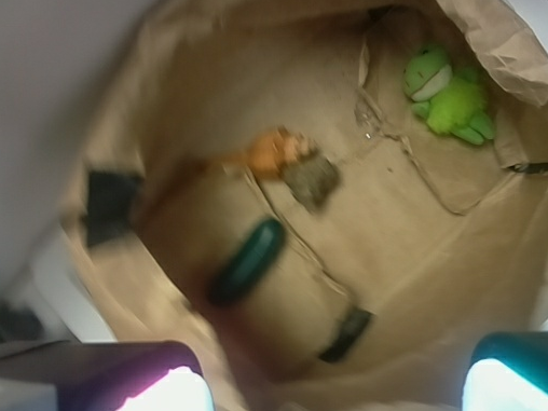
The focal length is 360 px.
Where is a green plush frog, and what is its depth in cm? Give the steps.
Position in the image: (448, 99)
Opposite edges: (412, 58), (492, 138)
Size in pixels = √((492 − 412)² + (138 − 58)²) = 113 px
Actual size ≈ 7.8 cm
Depth = focal length × actual size / size in pixels = 360 × 7.8 / 113 = 24.8 cm
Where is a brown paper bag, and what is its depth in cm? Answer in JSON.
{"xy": [441, 234], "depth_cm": 26.6}
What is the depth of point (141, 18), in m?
0.170
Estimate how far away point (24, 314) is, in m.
0.261
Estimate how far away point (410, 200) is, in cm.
26.7
